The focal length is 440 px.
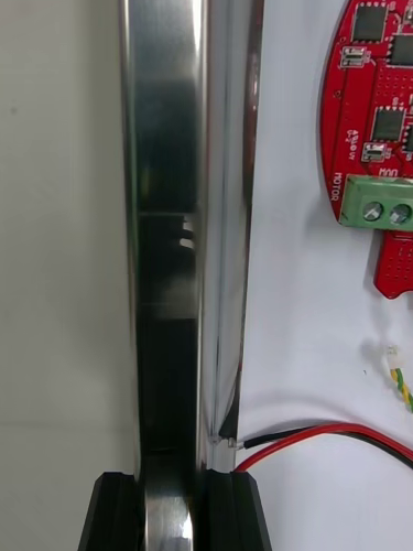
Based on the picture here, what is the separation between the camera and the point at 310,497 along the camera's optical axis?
0.135 m

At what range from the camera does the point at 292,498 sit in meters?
0.135

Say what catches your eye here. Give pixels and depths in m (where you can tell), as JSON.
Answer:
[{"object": "metal tray", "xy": [164, 142]}, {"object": "circuit board", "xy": [394, 120], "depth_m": 0.095}]

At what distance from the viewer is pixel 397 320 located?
11.5 centimetres

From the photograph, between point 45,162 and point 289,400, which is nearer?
point 45,162

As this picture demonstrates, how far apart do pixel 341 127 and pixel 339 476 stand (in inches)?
3.94

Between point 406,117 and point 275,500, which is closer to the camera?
point 406,117

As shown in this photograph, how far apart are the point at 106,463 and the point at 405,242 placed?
99 millimetres

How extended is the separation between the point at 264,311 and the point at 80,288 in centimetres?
4.6

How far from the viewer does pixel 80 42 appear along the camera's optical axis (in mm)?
84

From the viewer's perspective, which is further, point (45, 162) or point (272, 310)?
point (272, 310)

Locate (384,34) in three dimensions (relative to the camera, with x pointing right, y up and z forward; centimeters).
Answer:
(3.6, 4.9, 8.9)

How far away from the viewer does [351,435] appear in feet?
0.417

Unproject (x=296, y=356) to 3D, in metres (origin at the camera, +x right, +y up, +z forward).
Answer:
(0.024, -0.021, 0.117)

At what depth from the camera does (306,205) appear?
0.103 meters

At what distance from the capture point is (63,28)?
0.273 ft

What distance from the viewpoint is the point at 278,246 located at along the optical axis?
0.106 meters

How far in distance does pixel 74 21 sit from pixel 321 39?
50mm
